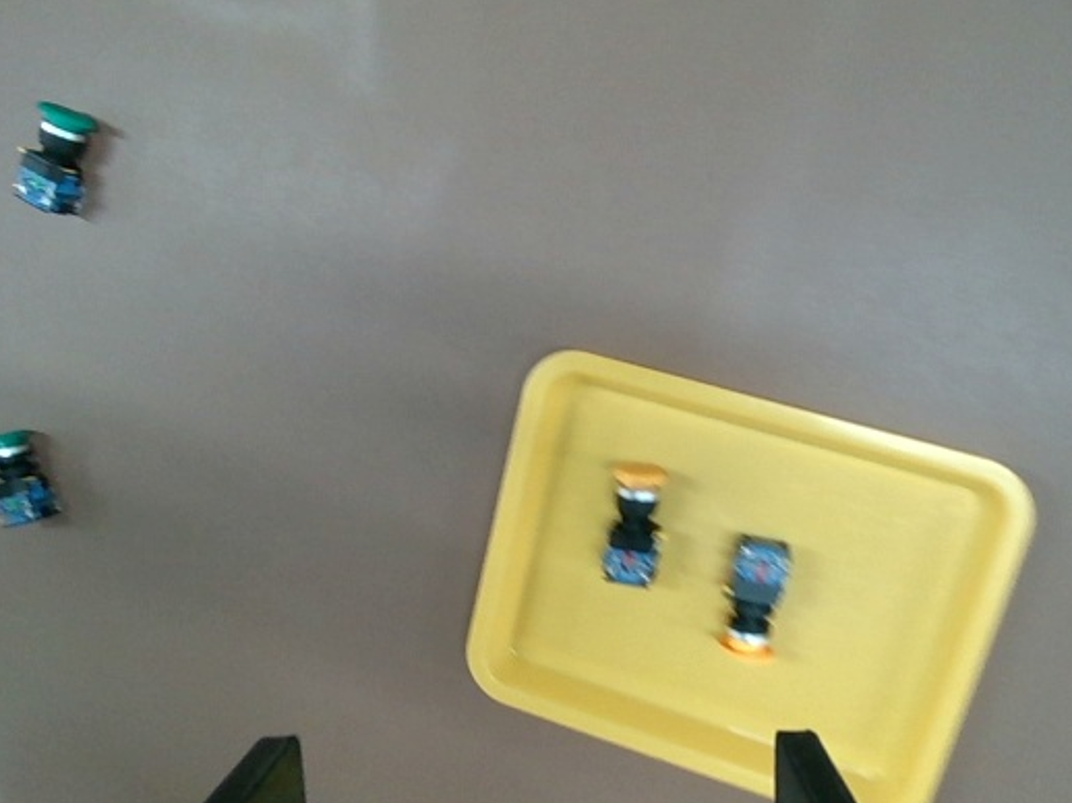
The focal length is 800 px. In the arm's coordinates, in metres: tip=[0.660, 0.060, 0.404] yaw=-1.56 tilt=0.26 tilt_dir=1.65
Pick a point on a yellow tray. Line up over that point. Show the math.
Yellow tray: pixel (919, 576)
Spot straight below the gripper: (723, 462)
Error right in the picture ≈ 0.131 m
Error up in the picture ≈ -0.074 m
Picture right, in the arm's axes = (cos(yaw), sin(yaw)) = (cos(-1.56), sin(-1.56)) = (0.011, -1.000)
Picture up, in the arm's axes = (-sin(yaw), cos(yaw)) = (1.000, 0.011)
Move = error right × picture right + error up × picture up = 0.131 × (0.011, -1.000) + (-0.074) × (1.000, 0.011) = (-0.073, -0.132) m
Target = tip + move = (0.660, 0.060) + (-0.073, -0.132) = (0.587, -0.072) m
Length of the move = √((-0.073)² + (-0.132)²) = 0.151 m
Lined up before moving (within 0.02 m)? 0.151 ≥ 0.02, so no
